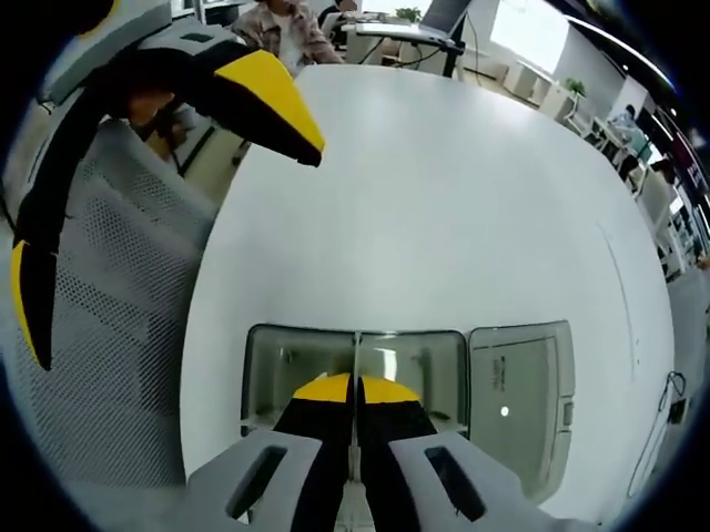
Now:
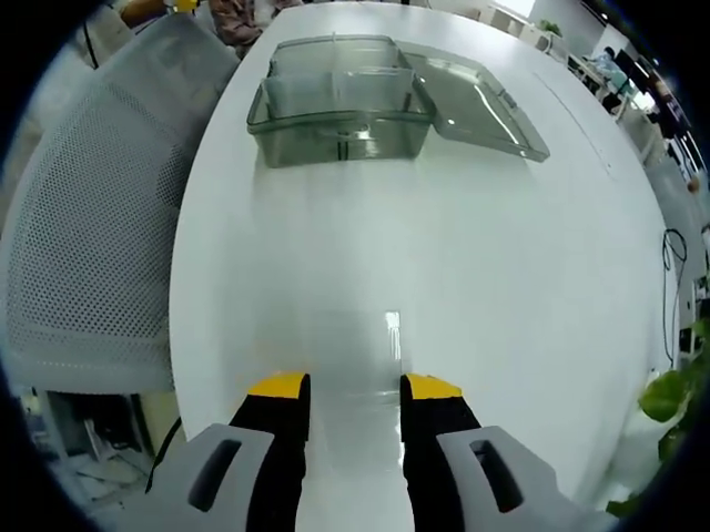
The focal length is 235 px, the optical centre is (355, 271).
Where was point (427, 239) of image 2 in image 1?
out of view
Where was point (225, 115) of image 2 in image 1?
[198, 400]
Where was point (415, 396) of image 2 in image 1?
on the gripper
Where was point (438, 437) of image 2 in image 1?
on the gripper
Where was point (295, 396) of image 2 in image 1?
on the gripper
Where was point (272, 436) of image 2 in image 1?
on the gripper
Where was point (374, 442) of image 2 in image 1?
out of view
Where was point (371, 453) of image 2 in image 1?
out of view
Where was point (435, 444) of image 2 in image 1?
on the gripper
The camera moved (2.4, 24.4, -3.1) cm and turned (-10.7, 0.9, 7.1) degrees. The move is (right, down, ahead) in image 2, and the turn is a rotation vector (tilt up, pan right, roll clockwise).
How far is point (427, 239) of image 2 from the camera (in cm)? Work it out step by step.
Same point in image 1: out of view, so can't triangulate
Depth ≈ 13.9 cm
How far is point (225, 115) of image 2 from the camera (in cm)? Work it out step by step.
Same point in image 1: (198, 400)
Lens distortion: too large to triangulate
Depth ≈ 17.2 cm
